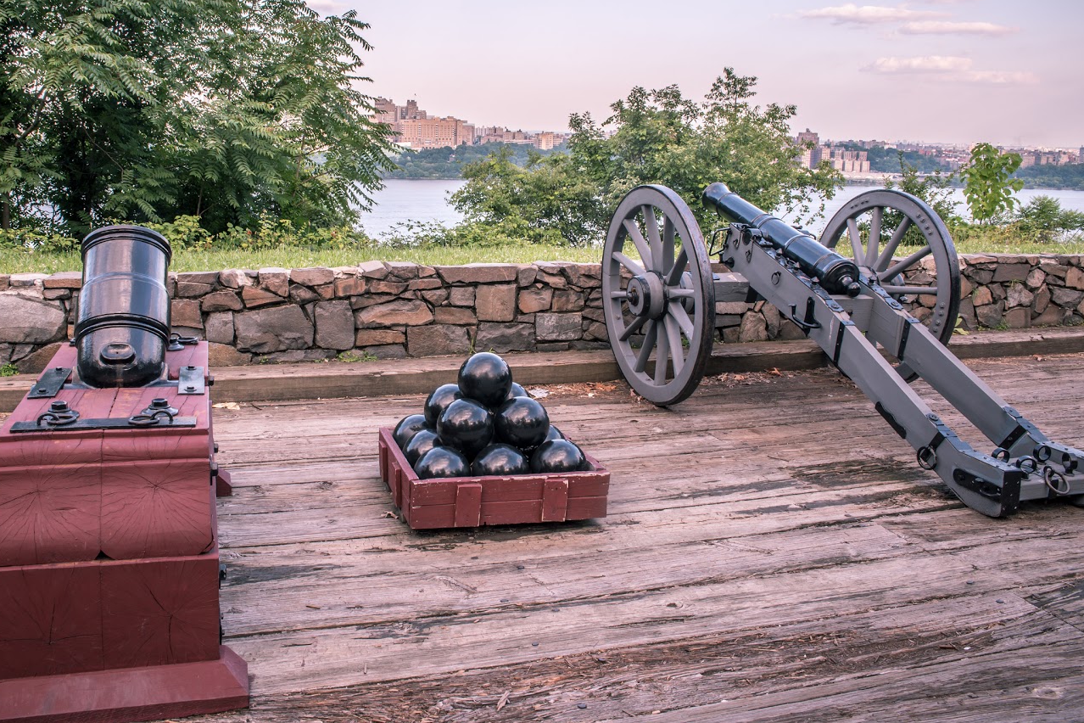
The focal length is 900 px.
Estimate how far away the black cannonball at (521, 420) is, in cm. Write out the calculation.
Endpoints: (494, 423), (549, 423)
Physical span ≈ 21.8 cm
Span in pixels = 549 − 494 = 55 px
Depth = focal length × physical span / span in pixels = 900 × 21.8 / 55 = 356.7 cm
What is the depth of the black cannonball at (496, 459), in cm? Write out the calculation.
Endpoints: (471, 464), (528, 462)
Physical span ≈ 22.3 cm
Span in pixels = √((528 − 471)² + (464 − 462)²) = 57 px
Depth = focal length × physical span / span in pixels = 900 × 22.3 / 57 = 352.1 cm
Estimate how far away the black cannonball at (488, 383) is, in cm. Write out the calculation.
Endpoints: (488, 352), (488, 408)
Physical span ≈ 22.2 cm
Span in pixels = 408 − 352 = 56 px
Depth = focal length × physical span / span in pixels = 900 × 22.2 / 56 = 356.8 cm
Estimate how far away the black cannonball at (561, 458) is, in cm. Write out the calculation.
Endpoints: (529, 462), (584, 456)
Physical span ≈ 21.5 cm
Span in pixels = √((584 − 529)² + (462 − 456)²) = 55 px
Depth = focal length × physical span / span in pixels = 900 × 21.5 / 55 = 351.8 cm
